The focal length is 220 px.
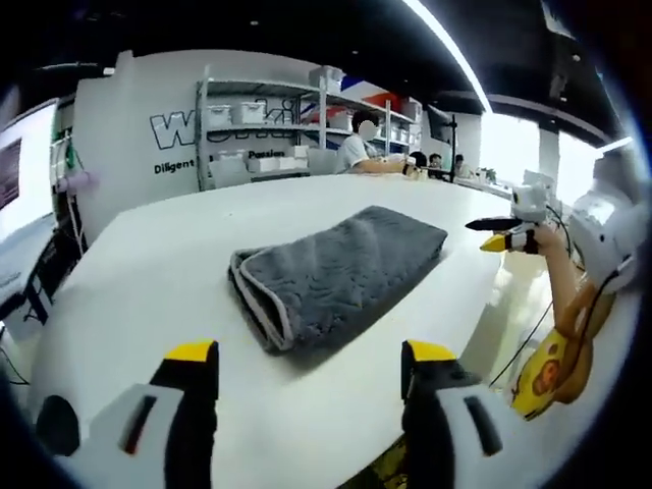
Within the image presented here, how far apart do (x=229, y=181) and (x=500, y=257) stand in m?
1.765

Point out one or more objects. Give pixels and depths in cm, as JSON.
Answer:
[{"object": "white table", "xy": [153, 276], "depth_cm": 28.8}, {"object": "folded grey towel", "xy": [336, 269], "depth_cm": 25.6}]

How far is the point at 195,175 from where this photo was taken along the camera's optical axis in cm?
218.9

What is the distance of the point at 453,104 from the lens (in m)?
3.828

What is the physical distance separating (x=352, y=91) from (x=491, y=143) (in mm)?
3565

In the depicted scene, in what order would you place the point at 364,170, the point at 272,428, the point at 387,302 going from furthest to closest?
1. the point at 364,170
2. the point at 387,302
3. the point at 272,428

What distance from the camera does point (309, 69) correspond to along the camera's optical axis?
8.501 ft

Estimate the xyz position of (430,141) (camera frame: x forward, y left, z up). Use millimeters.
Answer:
(4407, -2686, 2624)

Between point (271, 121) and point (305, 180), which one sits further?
point (271, 121)

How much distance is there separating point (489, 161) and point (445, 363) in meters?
5.819

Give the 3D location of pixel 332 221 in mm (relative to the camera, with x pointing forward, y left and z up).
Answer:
(534, -25, 62)

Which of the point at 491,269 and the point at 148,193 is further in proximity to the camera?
the point at 148,193

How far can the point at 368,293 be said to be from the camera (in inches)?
8.68

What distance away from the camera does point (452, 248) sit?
1.309 feet

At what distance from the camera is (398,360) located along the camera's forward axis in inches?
6.83

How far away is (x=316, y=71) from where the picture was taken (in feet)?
7.813

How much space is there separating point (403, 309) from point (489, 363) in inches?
5.00

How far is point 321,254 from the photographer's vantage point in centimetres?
29.2
